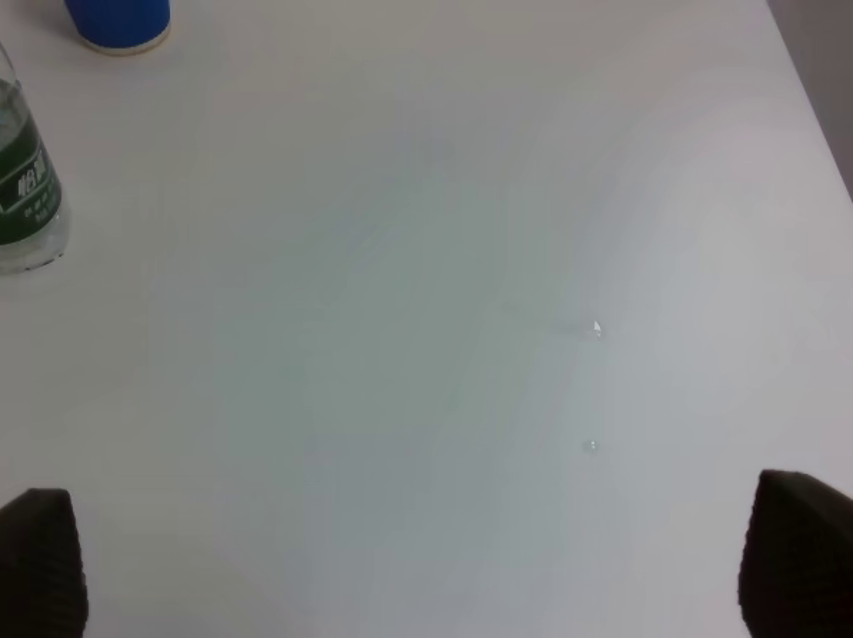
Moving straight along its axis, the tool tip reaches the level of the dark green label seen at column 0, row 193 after 29.2 cm.
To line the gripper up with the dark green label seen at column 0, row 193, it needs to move 18.1 cm to the left.
